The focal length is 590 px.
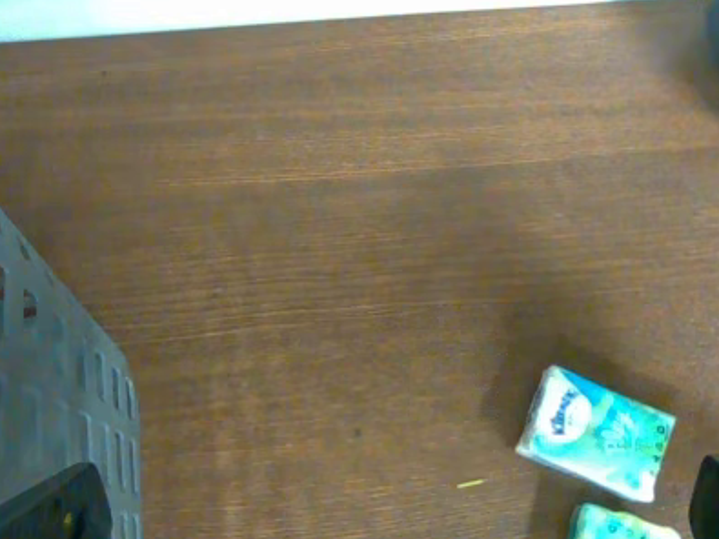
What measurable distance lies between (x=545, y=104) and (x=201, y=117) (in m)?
0.259

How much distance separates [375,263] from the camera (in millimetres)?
397

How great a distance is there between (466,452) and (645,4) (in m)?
0.399

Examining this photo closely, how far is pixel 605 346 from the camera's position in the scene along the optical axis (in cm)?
36.8

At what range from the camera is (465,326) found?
377 mm

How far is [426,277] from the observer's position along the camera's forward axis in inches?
15.41

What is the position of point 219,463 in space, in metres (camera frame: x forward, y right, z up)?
(0.349, -0.081, -0.113)

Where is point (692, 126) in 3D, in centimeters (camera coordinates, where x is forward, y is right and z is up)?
(43.3, 25.4, 10.9)

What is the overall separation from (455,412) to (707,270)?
20.1cm

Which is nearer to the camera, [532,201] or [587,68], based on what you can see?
[532,201]

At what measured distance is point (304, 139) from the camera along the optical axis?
43.9cm

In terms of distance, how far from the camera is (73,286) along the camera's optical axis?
398 mm

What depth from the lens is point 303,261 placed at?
40.0cm

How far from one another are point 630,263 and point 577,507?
0.552 ft

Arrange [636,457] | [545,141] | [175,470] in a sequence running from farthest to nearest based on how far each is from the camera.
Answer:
1. [545,141]
2. [175,470]
3. [636,457]

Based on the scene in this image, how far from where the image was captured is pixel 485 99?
0.448m

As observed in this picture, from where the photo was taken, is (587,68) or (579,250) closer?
(579,250)

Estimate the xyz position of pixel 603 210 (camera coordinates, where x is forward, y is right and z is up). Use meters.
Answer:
(0.407, 0.173, 0.042)

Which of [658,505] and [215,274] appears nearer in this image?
[658,505]

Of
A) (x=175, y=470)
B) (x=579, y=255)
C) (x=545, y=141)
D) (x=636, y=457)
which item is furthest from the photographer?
(x=545, y=141)

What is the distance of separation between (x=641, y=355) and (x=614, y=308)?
3.5 cm

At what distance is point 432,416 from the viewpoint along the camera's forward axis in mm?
355

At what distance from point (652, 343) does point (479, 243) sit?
13.0 cm
